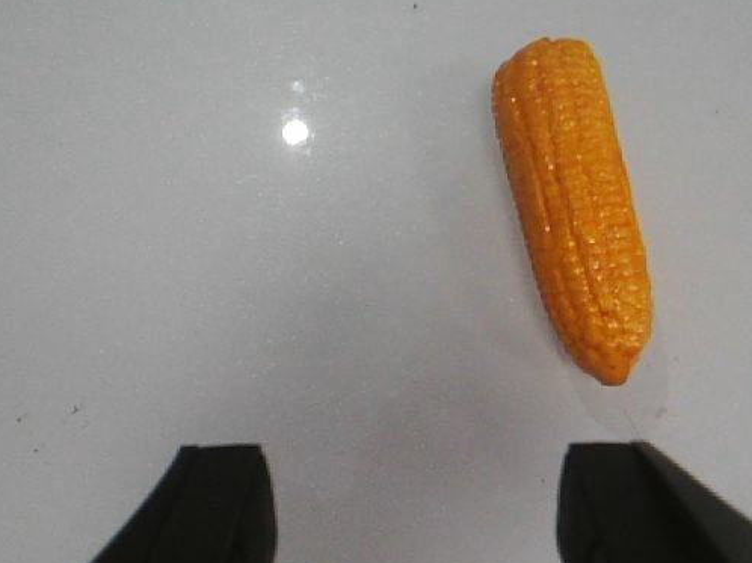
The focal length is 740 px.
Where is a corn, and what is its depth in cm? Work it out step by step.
Pixel: (550, 103)
Edge pixels: (535, 42), (619, 383)
Span in the image = √((619 - 535)² + (383 - 42)²) = 351 px
Actual span ≈ 13.5 cm
Depth = focal length · actual span / span in the image = 740 · 13.5 / 351 = 28.5 cm
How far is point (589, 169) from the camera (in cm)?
27.1
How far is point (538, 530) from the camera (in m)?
0.276
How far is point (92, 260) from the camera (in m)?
0.322
